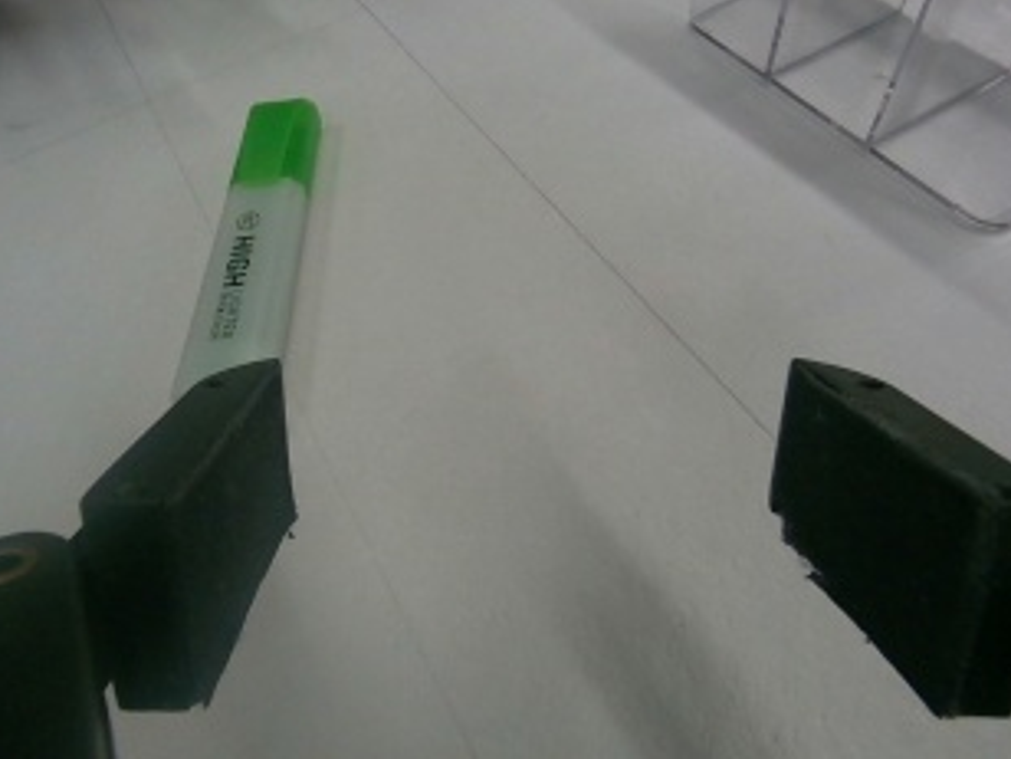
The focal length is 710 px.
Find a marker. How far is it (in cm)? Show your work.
Pixel: (241, 326)
Endpoints: (213, 240), (296, 263)
Size in the image = √((296 - 213)² + (263 - 240)²) = 86 px
Actual size ≈ 2.4 cm
Distance = focal length × actual size / size in the image = 710 × 2.4 / 86 = 19.8 cm
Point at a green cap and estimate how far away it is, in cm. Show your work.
Pixel: (277, 152)
Endpoints: (245, 136), (315, 151)
Size in the image = √((315 - 245)² + (151 - 136)²) = 72 px
Actual size ≈ 2.3 cm
Distance = focal length × actual size / size in the image = 710 × 2.3 / 72 = 22.7 cm
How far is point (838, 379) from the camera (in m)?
0.09
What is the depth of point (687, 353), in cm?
17.8
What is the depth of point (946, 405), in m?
0.16
